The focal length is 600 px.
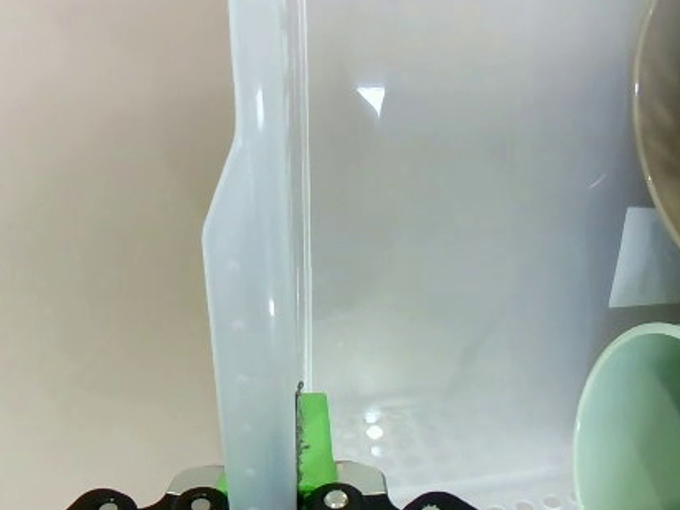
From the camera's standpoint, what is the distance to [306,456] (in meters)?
0.126

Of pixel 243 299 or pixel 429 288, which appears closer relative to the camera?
pixel 243 299

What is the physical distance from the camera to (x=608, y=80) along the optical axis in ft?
0.645

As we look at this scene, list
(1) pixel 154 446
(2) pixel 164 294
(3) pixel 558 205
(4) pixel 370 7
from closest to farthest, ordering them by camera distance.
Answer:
(4) pixel 370 7 → (3) pixel 558 205 → (2) pixel 164 294 → (1) pixel 154 446

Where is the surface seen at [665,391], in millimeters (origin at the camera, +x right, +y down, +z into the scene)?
(115, 46, 185)

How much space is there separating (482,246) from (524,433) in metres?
0.092

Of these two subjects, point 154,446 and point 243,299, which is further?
point 154,446

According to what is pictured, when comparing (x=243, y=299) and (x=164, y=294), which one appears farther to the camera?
(x=164, y=294)

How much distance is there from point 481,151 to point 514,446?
0.133 meters

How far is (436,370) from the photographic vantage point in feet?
0.774

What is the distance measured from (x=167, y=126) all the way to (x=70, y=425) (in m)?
0.167

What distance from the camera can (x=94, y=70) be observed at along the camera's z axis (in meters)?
0.208

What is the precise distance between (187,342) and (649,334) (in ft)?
0.601

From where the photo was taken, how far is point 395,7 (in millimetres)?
186

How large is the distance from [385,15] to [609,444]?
16.8 cm

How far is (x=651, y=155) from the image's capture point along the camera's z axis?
0.168 metres

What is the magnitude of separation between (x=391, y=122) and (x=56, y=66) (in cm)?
13.1

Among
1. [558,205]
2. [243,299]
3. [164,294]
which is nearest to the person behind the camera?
[243,299]

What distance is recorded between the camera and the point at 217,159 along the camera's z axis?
21.8 centimetres

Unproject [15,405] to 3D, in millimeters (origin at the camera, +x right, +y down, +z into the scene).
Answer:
(-170, 79, 276)

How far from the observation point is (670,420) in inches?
7.25

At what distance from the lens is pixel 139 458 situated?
279 mm

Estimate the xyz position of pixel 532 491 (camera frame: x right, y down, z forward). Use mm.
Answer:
(91, 107, 252)
